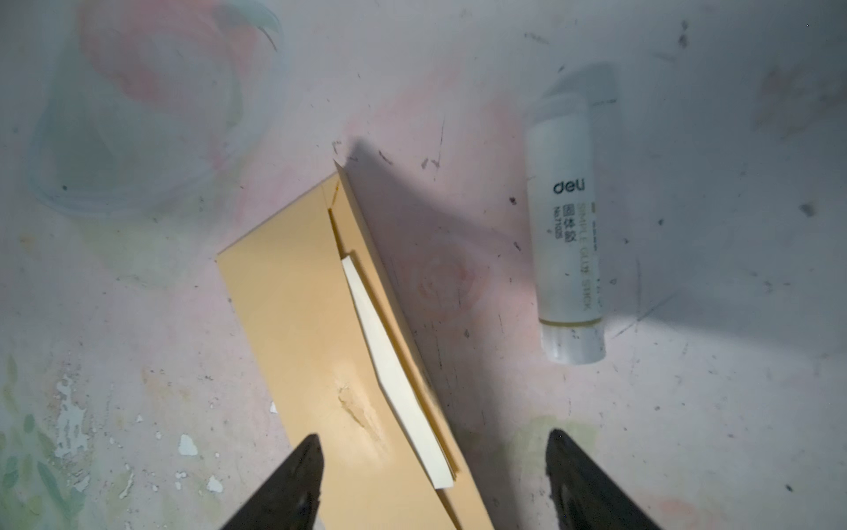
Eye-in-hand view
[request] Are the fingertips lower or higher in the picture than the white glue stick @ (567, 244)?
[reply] Lower.
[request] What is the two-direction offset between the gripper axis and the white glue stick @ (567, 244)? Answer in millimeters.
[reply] 54 mm right; 47 mm up.
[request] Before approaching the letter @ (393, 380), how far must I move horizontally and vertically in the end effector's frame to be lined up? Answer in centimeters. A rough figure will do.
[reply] 2 cm left; 4 cm down.
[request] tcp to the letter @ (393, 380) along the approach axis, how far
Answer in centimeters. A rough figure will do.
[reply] 7 cm.
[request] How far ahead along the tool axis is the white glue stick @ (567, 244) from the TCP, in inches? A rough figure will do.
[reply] 2 in.
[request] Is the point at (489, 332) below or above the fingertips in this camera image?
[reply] Above.
